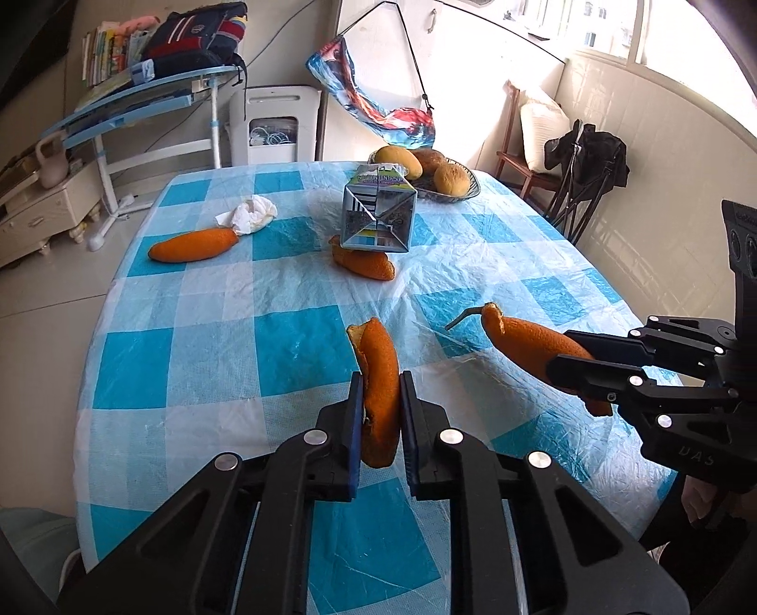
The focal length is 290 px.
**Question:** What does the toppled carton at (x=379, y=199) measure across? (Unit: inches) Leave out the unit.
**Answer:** 1.7

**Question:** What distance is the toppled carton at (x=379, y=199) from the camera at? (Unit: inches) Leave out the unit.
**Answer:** 6.6

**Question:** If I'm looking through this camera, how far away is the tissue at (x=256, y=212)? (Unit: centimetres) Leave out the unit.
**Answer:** 22.7

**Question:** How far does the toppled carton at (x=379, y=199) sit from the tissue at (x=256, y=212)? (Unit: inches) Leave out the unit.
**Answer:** 4.8

